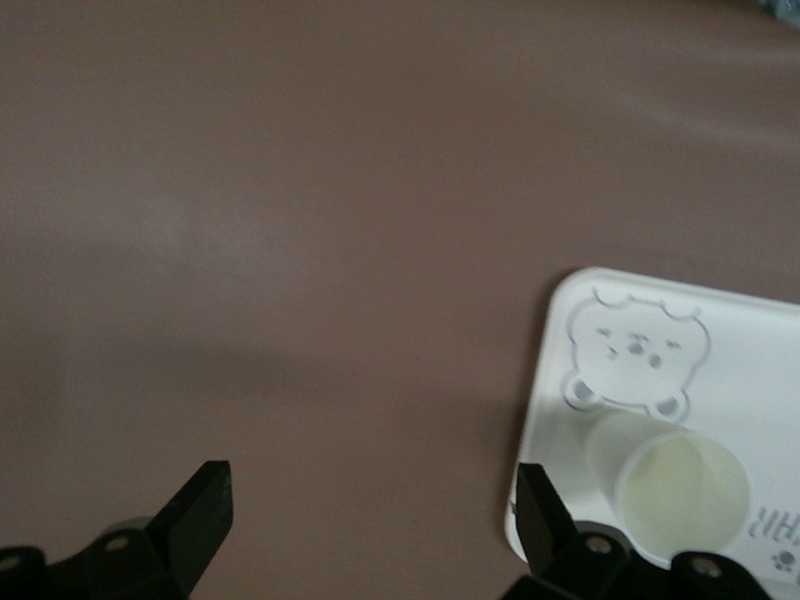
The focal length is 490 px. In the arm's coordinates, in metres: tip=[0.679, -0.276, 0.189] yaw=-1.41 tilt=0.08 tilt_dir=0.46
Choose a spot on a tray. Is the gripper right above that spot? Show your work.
Tray: pixel (750, 350)
Going straight down, the gripper lands at: (396, 386)
Error right in the picture: about 0.257 m
Error up in the picture: about 0.022 m
Picture right, in the arm's axes = (cos(yaw), sin(yaw)) = (cos(-1.41), sin(-1.41)) = (0.160, -0.987)
Picture up, in the arm's axes = (-sin(yaw), cos(yaw)) = (0.987, 0.160)
Move = error right * picture right + error up * picture up = 0.257 * (0.160, -0.987) + 0.022 * (0.987, 0.160) = (0.063, -0.250) m
Target = tip + move = (0.679, -0.276) + (0.063, -0.250) = (0.742, -0.526) m
Length of the move = sqrt(0.063^2 + (-0.250)^2) = 0.258 m
Lined up (within 0.02 m)? 0.258 >= 0.02, so no
